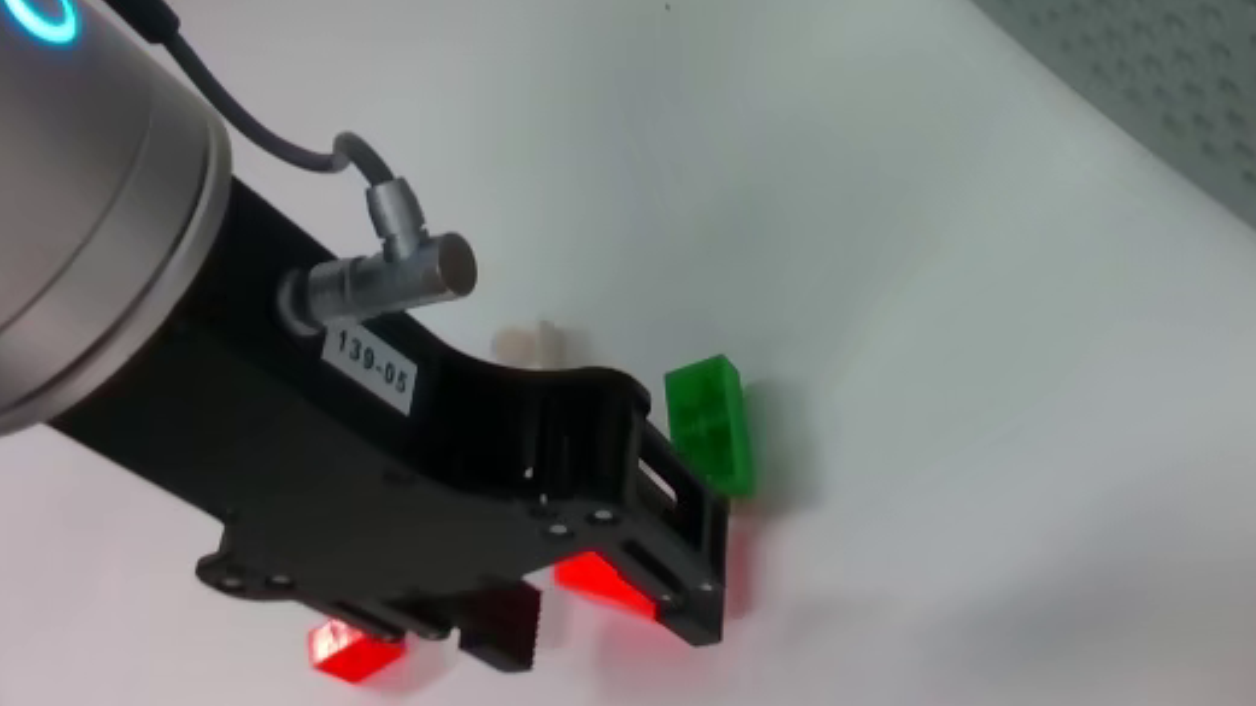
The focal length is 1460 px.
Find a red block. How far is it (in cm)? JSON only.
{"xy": [345, 651], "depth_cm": 33.5}
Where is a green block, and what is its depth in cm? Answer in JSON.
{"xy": [705, 398], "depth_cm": 33.4}
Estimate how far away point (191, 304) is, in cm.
20.1
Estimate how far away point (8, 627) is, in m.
0.406
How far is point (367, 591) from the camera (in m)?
0.272
